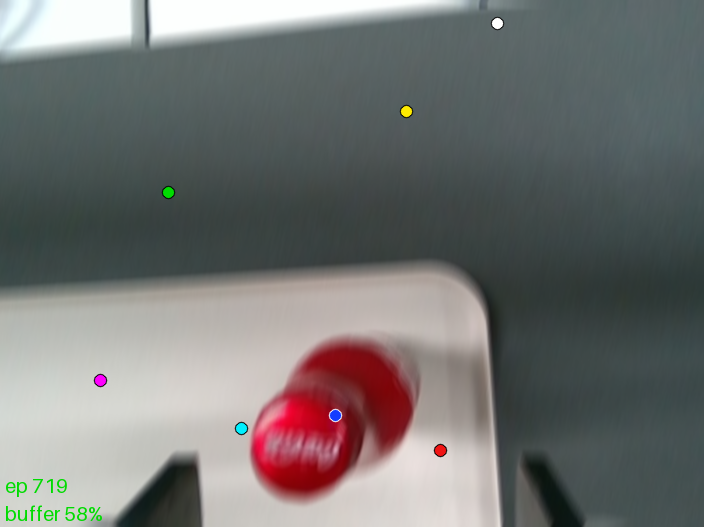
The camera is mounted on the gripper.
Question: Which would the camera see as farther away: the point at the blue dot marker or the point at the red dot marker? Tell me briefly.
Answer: The point at the red dot marker lies farther out.

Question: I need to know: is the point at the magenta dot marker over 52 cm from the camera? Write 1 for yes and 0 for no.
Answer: 0

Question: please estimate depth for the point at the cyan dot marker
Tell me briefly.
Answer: Approximately 32.2 cm.

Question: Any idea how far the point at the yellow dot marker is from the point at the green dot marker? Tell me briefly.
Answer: I get 15.7 cm.

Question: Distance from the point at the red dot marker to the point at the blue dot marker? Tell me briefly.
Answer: Roughly 18.4 cm.

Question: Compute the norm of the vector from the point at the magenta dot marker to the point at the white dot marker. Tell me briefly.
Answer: Estimated: 33.2 cm.

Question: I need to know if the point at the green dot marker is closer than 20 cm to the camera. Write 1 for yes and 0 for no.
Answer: 0

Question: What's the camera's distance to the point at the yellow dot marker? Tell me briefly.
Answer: About 33.6 cm from the camera.

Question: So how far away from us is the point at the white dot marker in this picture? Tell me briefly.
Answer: Roughly 33.6 cm.

